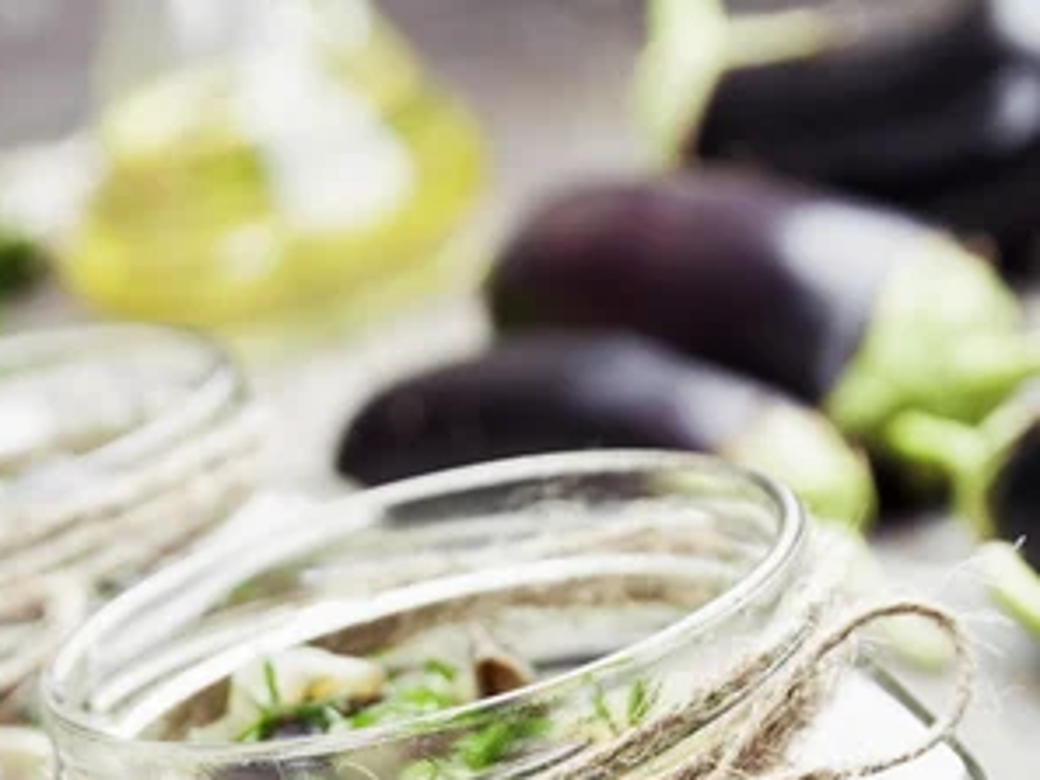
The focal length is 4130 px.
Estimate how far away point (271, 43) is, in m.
0.792
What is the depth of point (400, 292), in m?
0.806
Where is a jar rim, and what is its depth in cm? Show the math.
Position in the image: (351, 606)
Edges: (43, 697), (793, 494)
Span in the image = sqrt((793 - 43)**2 + (697 - 494)**2) = 777 px
True span ~ 8.3 cm
Depth = focal length * true span / span in the image = 4130 * 8.3 / 777 = 44.1 cm
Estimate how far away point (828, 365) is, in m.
0.644
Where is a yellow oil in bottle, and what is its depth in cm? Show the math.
Position in the image: (278, 183)
Edges: (64, 253), (474, 124)
Span in the image = sqrt((474 - 64)**2 + (253 - 124)**2) = 430 px
True span ~ 8.3 cm
Depth = focal length * true span / span in the image = 4130 * 8.3 / 430 = 79.7 cm
